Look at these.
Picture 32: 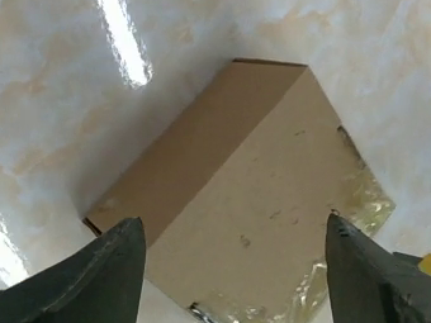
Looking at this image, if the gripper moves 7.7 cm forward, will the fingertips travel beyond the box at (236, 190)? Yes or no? Yes
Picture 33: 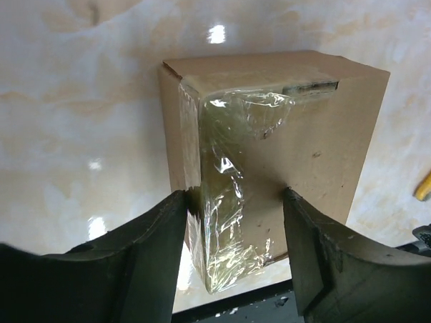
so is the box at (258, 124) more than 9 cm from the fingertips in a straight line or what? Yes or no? No
